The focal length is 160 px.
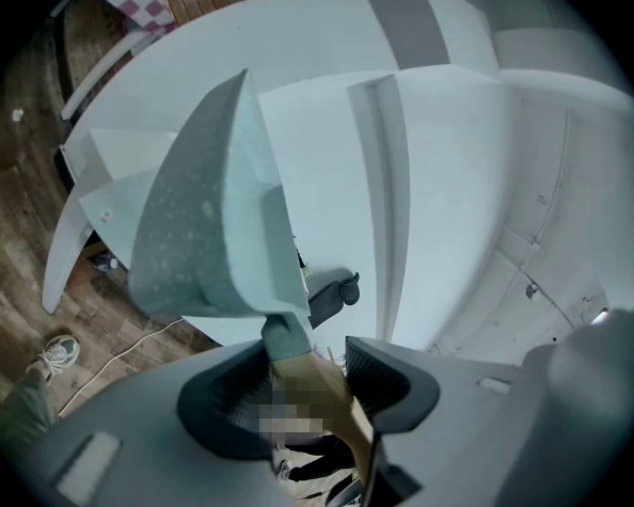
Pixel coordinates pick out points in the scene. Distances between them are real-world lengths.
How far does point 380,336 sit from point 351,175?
220.0 cm

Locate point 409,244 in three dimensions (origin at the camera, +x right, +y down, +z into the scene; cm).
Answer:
(57.1, -5.6, 93.2)

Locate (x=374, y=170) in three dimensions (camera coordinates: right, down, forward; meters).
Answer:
(0.302, -0.438, 0.781)

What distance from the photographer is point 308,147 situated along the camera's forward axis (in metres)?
0.645

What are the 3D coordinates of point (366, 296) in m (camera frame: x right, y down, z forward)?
(0.444, 0.377, 1.378)

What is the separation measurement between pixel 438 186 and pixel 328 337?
167.2 cm

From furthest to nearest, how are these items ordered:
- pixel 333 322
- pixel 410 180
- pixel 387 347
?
pixel 333 322
pixel 410 180
pixel 387 347

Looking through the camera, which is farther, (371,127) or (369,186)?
(369,186)

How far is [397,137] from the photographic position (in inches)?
24.49

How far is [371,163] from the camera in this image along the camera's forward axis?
2.490 ft

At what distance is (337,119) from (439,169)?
0.575 m

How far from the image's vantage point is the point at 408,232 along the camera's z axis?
87.9cm

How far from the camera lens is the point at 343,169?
74.0 centimetres

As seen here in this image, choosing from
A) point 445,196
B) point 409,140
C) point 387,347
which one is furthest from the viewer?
point 445,196

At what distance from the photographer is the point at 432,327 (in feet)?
7.346

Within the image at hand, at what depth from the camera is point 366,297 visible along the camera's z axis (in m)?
1.390

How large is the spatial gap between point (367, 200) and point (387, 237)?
33.9cm

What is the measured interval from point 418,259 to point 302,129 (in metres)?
1.068

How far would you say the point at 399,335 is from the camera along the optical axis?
1863 millimetres

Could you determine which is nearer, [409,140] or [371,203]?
[409,140]

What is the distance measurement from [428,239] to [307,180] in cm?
85.2

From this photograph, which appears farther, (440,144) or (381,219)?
(381,219)

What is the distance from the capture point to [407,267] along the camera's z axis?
3.461ft
